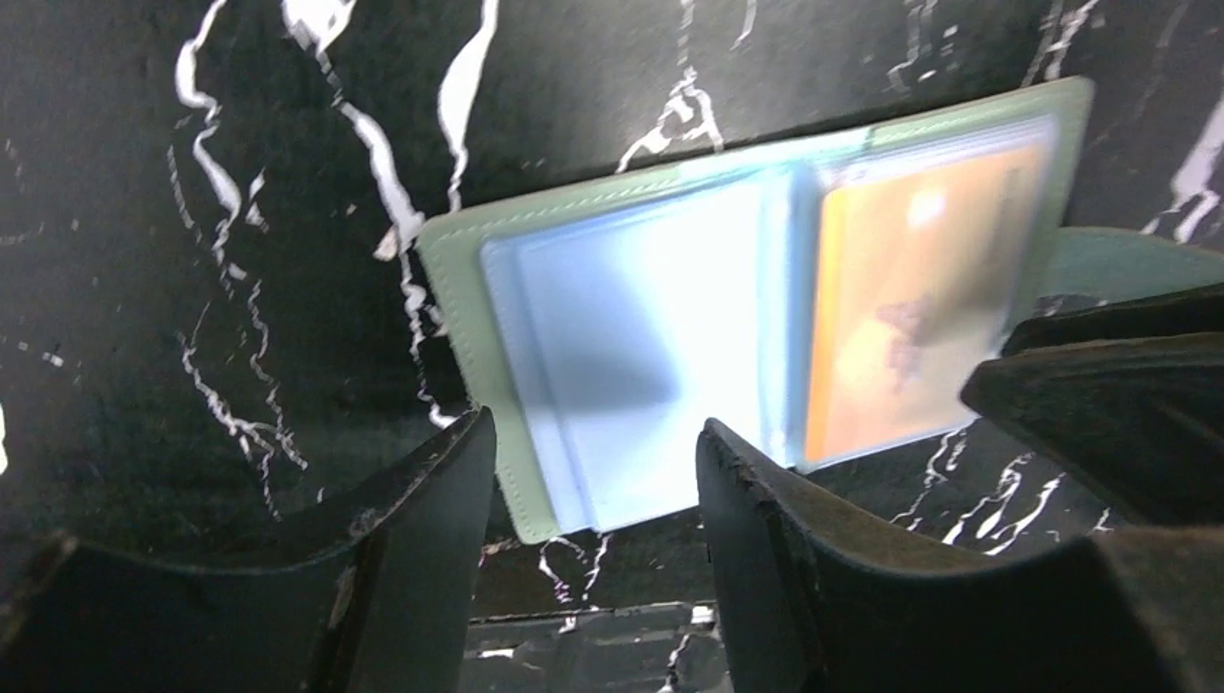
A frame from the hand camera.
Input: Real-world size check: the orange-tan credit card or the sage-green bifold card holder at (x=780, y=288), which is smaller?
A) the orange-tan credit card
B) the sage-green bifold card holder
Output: A) the orange-tan credit card
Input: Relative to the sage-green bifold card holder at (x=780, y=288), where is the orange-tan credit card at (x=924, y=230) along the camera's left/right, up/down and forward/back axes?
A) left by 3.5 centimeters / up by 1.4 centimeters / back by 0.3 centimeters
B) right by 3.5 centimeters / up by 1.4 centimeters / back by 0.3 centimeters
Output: B) right by 3.5 centimeters / up by 1.4 centimeters / back by 0.3 centimeters
